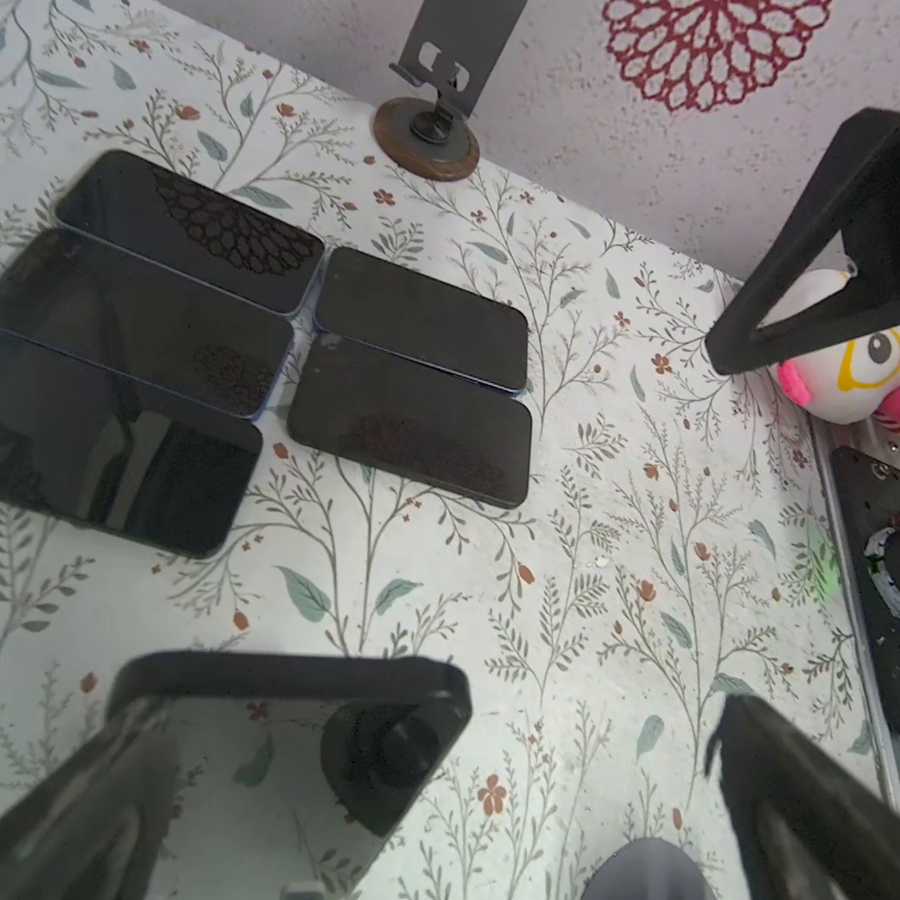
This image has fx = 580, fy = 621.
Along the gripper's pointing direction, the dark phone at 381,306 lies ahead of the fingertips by 305 millimeters.
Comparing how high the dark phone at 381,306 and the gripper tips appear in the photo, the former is higher.
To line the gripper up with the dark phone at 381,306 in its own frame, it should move 45 millimeters to the left and 31 millimeters down.
